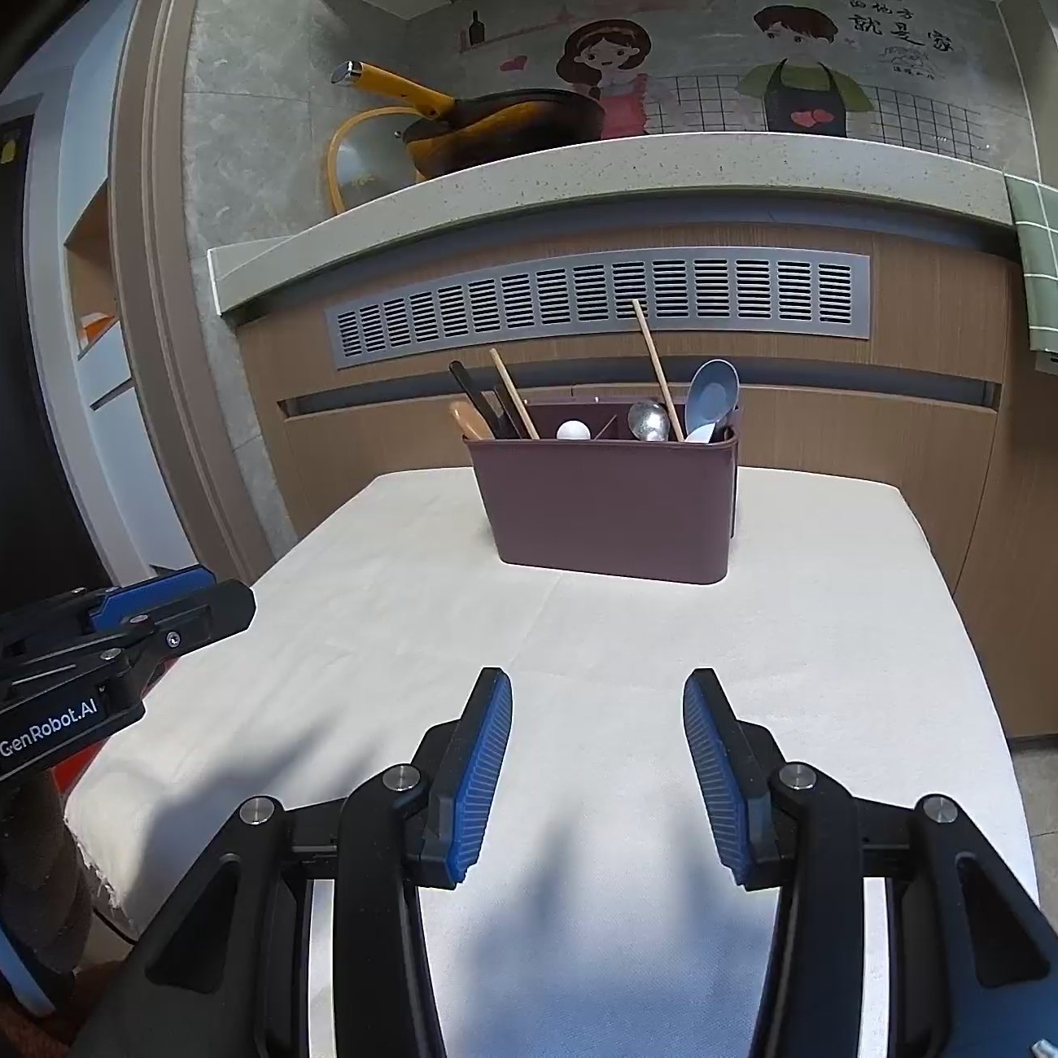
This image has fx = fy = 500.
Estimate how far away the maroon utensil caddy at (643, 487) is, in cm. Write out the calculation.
True size ≈ 17.9 cm
Endpoints: (475, 471), (735, 497)
Size in pixels = √((735 − 475)² + (497 − 471)²) = 261 px
Depth = focal length × true size ÷ size in pixels = 500 × 17.9 ÷ 261 = 34.3 cm
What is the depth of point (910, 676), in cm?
24.1
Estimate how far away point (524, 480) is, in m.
0.338
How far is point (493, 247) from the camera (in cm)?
42.2
